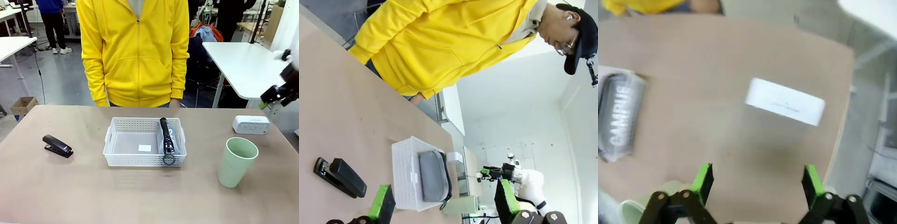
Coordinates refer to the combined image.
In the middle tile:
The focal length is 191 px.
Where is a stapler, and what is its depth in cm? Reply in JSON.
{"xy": [341, 177], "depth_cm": 29.9}
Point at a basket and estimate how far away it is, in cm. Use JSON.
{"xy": [402, 173], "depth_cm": 52.4}
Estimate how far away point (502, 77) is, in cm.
253.2
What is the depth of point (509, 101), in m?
3.037
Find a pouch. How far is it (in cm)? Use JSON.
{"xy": [433, 176], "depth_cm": 65.7}
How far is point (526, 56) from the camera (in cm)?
215.6
